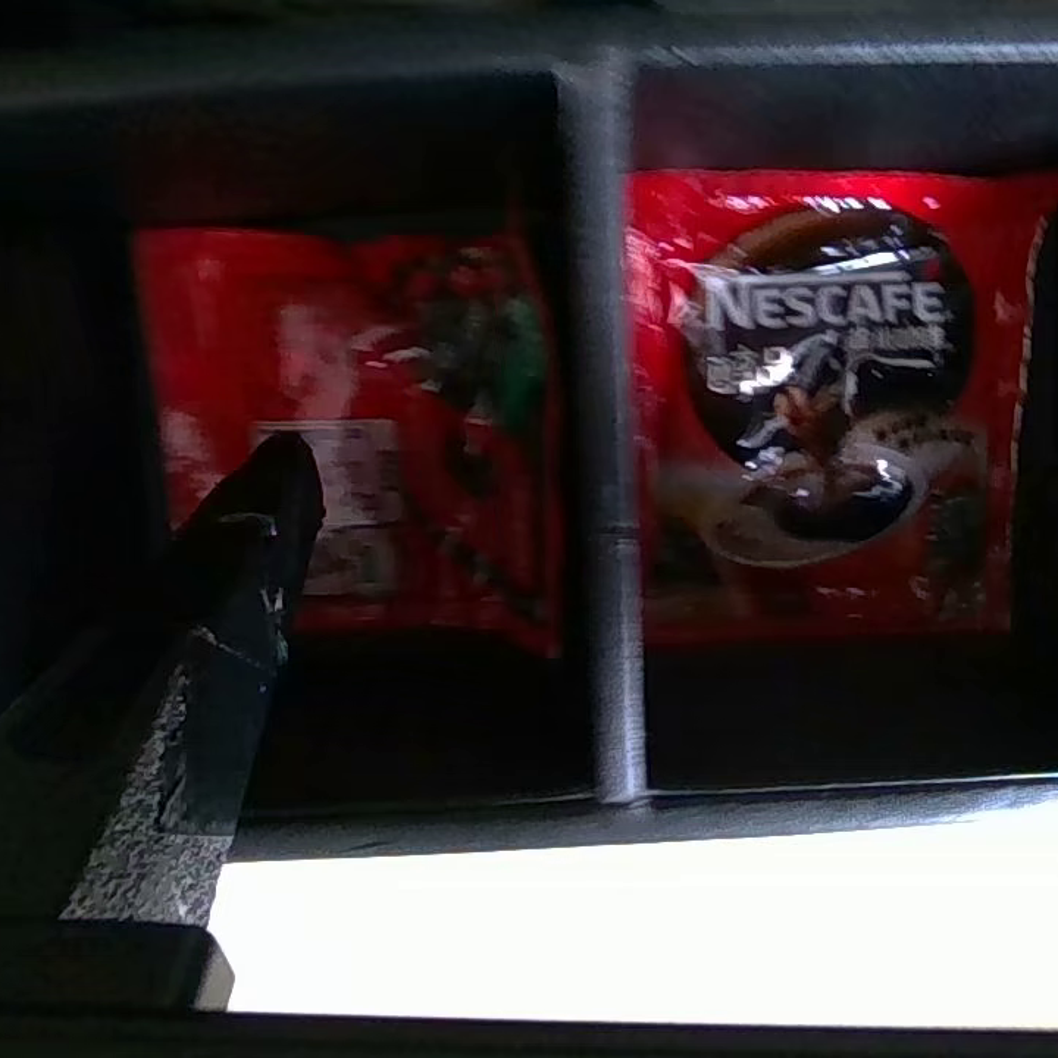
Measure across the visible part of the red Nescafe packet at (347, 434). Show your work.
True size ≈ 5.9 cm
Endpoints: (345, 628), (349, 242)
Apparent size = √((349 - 345)² + (628 - 242)²) = 386 px
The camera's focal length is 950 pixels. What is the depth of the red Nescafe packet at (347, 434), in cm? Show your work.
Depth = focal length · true size / apparent size = 950 · 5.9 / 386 = 14.5 cm
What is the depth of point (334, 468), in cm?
14.5
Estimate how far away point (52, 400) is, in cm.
12.5
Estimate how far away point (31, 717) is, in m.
0.078
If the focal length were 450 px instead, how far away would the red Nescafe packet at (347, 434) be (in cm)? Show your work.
Depth = focal length · true size / apparent size = 450 · 5.9 / 386 = 6.9 cm
